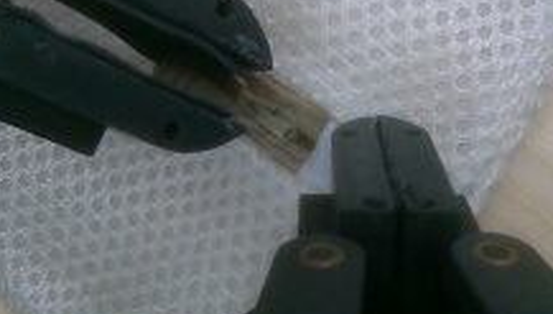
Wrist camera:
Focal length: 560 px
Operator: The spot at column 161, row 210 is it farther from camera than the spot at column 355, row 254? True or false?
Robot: true
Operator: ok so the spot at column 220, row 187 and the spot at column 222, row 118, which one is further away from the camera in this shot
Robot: the spot at column 220, row 187
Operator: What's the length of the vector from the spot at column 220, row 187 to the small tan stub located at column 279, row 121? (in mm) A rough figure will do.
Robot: 19 mm
